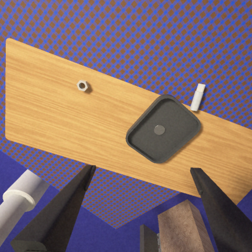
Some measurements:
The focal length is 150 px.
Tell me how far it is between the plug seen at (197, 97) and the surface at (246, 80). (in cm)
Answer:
10.1 centimeters
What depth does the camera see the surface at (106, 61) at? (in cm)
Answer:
29.8 centimeters
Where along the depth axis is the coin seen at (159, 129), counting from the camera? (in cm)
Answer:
34.3 centimeters
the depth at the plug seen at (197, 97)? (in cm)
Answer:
29.6 centimeters
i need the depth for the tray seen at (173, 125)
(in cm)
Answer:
33.7 centimeters
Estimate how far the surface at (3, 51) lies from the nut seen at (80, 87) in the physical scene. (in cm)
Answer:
15.6 centimeters
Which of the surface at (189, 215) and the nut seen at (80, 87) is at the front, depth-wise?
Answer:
the nut seen at (80, 87)
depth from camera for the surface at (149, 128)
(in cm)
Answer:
34.6 centimeters
